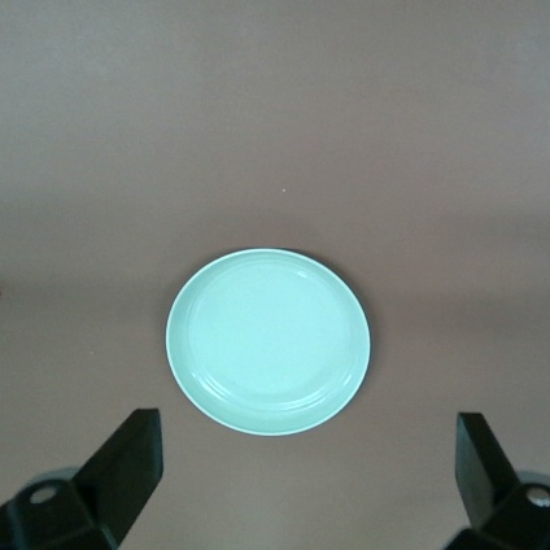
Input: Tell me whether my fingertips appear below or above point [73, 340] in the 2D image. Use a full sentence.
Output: In the 2D image, the fingertips are below point [73, 340].
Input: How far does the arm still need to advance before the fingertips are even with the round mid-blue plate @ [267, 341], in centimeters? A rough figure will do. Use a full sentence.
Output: The approach depth from the fingertips to the round mid-blue plate @ [267, 341] is about 34 centimeters.
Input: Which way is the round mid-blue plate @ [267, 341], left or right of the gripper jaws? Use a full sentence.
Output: In the photo, the round mid-blue plate @ [267, 341] is found to the left of the gripper.
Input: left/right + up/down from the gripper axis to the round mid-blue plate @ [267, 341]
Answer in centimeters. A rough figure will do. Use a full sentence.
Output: In the tool frame, pointing the fingers straight at the round mid-blue plate @ [267, 341] calls for a shift of 7 centimeters left and 8 centimeters down.
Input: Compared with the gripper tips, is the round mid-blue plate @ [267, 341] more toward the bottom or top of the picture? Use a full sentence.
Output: The round mid-blue plate @ [267, 341] is closer to the top edge than the gripper tips.
